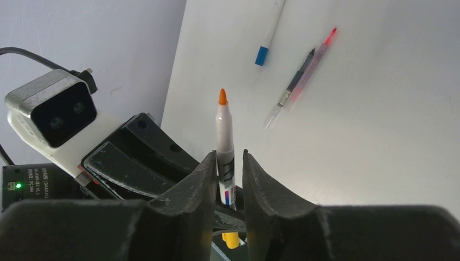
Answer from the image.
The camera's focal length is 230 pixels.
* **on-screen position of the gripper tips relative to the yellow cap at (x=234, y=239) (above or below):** above
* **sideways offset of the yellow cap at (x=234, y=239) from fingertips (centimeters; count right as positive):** 0.3
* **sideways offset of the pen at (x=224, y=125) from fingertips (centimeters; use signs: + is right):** -0.2
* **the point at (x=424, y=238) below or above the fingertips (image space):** below
